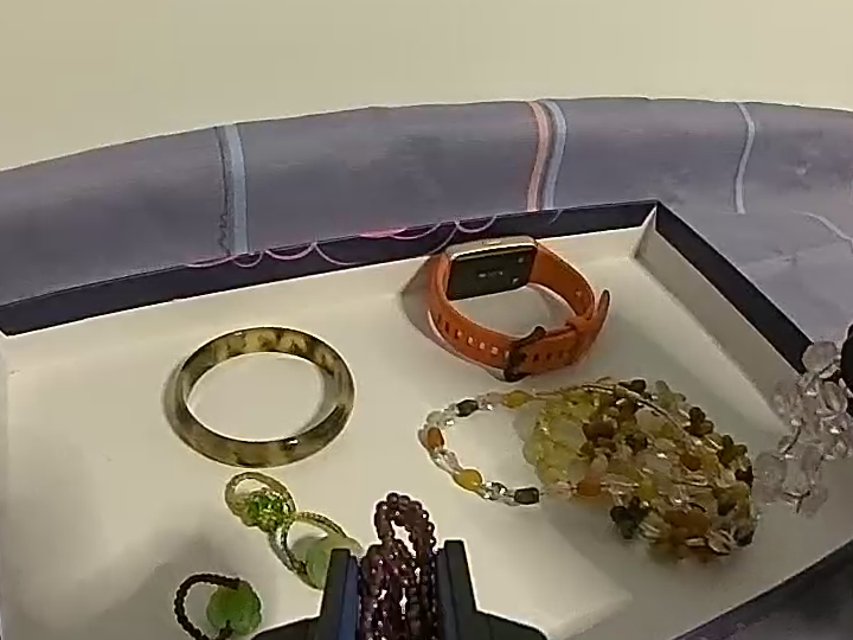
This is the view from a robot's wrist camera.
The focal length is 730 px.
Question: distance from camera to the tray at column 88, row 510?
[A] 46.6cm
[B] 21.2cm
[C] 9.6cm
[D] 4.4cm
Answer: B

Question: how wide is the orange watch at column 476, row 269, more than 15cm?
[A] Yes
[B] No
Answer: B

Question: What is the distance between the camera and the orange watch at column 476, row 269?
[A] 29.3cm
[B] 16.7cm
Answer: A

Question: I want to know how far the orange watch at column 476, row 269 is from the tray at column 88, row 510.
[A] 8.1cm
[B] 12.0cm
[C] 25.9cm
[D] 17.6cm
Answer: D

